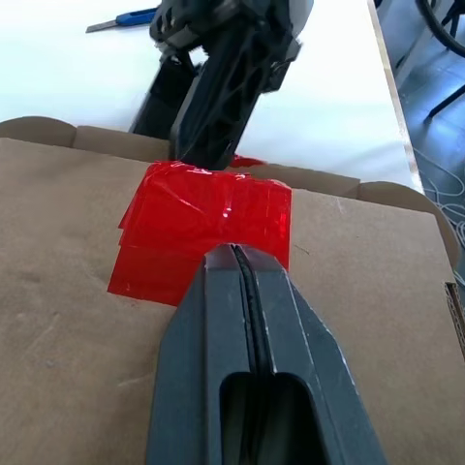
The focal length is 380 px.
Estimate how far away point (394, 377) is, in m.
0.096
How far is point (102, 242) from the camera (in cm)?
11.2
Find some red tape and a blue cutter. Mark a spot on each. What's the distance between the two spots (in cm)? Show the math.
Red tape: pixel (198, 227), depth: about 11.3 cm
Blue cutter: pixel (124, 18), depth: about 32.6 cm
Offset in the image plane: about 19.6 cm
Depth offset = 32.6 - 11.3 = 21.3 cm
Total distance = sqrt(offset in the image plane^2 + depth offset^2) = sqrt(19.6^2 + 21.3^2) = 28.9 cm
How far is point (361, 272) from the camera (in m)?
0.116
